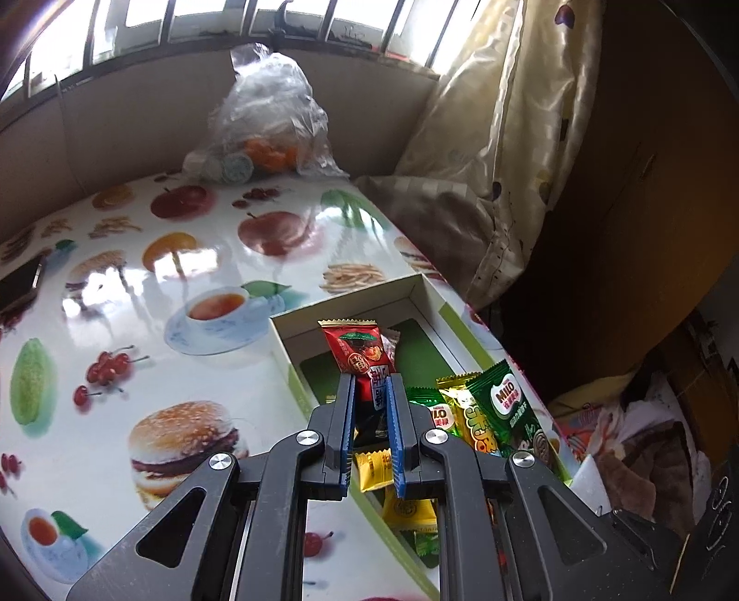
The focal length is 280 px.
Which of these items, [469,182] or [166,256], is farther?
[469,182]

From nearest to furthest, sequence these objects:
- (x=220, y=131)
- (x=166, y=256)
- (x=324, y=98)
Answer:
(x=166, y=256) < (x=220, y=131) < (x=324, y=98)

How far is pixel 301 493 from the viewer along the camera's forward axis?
62 mm

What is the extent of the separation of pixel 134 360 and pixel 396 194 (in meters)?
0.545

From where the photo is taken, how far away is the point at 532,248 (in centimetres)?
56.2

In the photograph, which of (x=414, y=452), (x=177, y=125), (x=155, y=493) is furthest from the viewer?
(x=177, y=125)

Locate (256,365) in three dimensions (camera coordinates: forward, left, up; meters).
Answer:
(0.202, 0.085, -0.042)

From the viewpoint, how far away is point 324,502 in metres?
0.154

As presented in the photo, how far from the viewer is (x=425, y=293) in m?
0.265

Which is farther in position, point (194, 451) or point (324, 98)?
point (324, 98)

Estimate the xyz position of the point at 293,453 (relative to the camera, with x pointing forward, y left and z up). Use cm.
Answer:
(7.0, 2.1, -3.9)

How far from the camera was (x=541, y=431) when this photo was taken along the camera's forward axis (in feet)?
0.591

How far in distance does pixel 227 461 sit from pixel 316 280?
220mm

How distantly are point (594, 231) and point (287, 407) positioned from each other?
862 mm

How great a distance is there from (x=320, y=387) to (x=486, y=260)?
19.47 inches

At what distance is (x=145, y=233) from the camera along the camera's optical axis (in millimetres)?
248

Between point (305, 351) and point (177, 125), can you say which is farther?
point (177, 125)

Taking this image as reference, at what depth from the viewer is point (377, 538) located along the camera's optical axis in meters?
0.145

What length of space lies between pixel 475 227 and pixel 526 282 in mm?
377

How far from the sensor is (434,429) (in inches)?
3.19

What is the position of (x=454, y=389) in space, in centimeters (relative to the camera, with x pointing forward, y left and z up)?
(20.1, -6.5, -5.9)

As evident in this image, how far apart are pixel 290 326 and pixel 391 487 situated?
134 mm

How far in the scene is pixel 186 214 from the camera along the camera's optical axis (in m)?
0.283
